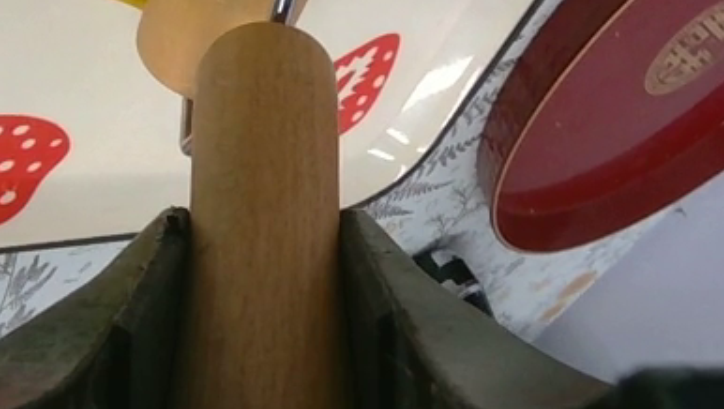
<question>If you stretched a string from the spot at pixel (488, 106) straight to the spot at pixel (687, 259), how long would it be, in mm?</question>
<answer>377 mm</answer>
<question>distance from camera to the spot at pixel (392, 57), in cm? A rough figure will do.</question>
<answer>32 cm</answer>
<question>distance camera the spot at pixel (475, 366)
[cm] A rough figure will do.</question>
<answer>8 cm</answer>
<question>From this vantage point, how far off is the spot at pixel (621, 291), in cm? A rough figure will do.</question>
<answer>75 cm</answer>
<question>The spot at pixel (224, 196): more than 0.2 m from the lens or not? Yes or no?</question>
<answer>No</answer>
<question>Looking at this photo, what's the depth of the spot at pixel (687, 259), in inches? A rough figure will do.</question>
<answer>28 in</answer>
